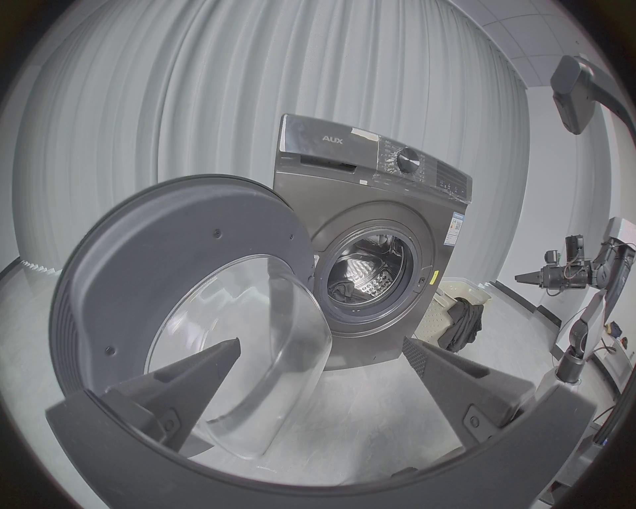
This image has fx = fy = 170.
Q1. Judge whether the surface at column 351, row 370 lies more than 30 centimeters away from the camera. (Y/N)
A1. Y

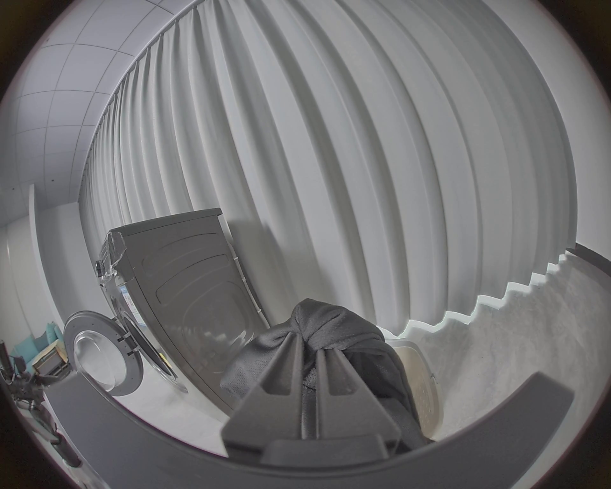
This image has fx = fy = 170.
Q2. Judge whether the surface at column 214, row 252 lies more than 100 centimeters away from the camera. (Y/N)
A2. N

